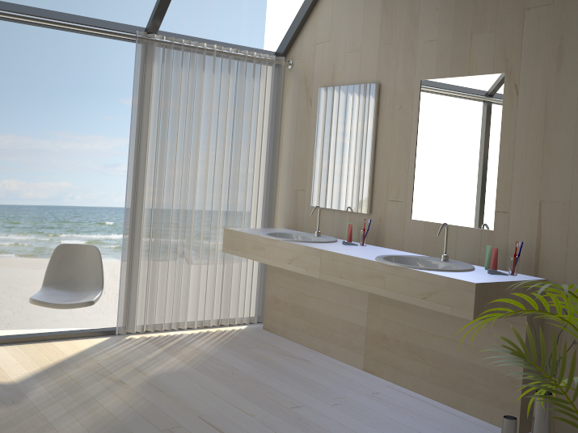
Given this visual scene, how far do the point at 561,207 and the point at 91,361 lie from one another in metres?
2.85

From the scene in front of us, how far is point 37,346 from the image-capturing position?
15.4 ft

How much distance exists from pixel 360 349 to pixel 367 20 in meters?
2.19

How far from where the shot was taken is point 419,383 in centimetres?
414

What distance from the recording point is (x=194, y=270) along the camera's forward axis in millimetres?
5285

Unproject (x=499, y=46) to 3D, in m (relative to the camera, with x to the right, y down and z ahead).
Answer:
(1.16, -0.94, 3.84)

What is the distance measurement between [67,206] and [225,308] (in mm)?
10124

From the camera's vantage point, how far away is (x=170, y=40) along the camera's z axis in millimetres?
5003

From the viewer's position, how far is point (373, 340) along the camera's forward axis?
448cm

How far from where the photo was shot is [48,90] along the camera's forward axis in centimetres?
1437

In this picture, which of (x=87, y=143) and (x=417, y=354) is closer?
(x=417, y=354)

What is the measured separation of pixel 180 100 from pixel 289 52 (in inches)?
39.8

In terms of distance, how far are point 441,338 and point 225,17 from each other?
495 inches

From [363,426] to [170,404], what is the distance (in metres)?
0.99

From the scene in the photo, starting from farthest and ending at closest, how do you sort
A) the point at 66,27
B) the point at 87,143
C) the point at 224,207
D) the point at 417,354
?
1. the point at 87,143
2. the point at 224,207
3. the point at 66,27
4. the point at 417,354

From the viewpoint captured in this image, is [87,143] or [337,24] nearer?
[337,24]

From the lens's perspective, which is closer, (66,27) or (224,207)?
(66,27)

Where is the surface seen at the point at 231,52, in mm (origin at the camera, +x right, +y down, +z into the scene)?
(-423, -1206, 5241)

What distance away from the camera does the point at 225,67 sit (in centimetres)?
527

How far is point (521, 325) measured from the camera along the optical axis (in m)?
3.55

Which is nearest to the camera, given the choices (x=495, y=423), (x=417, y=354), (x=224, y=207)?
(x=495, y=423)

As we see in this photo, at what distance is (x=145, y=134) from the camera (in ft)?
16.3

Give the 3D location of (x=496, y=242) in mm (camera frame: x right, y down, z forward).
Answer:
(1129, 143, 3851)
